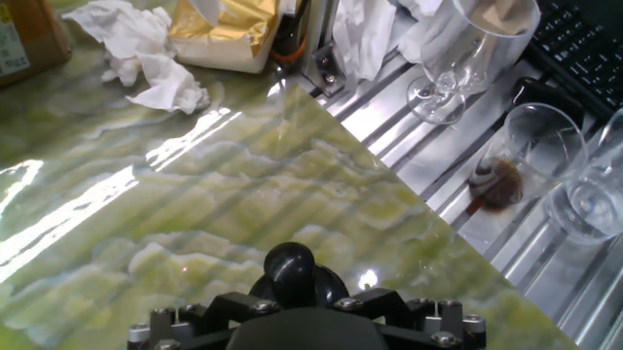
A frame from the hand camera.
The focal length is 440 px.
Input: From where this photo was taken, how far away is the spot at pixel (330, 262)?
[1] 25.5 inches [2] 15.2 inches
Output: 2
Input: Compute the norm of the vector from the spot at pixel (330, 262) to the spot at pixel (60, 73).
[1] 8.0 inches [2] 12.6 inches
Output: 2
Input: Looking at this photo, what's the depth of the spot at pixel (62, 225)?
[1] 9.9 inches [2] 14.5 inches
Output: 2
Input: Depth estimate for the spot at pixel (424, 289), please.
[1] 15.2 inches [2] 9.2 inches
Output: 1
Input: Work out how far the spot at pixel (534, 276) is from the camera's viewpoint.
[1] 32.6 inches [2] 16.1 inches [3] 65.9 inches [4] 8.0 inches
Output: 2
